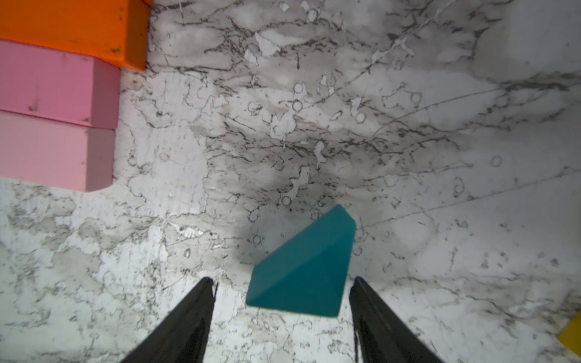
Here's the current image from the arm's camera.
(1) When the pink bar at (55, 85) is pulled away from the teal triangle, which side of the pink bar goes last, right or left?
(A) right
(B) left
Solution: (A) right
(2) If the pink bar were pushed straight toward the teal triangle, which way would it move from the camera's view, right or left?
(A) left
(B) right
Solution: (B) right
